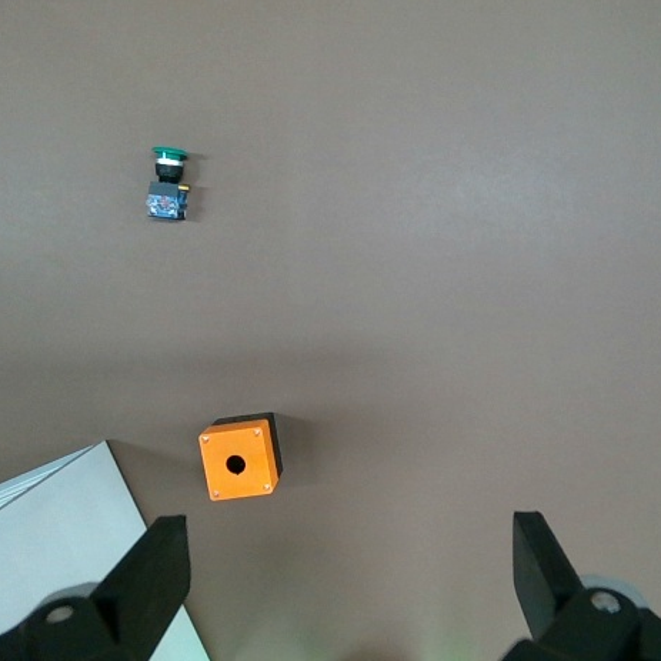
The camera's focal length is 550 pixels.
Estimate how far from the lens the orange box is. about 608 millimeters
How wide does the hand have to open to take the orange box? about 82 millimeters
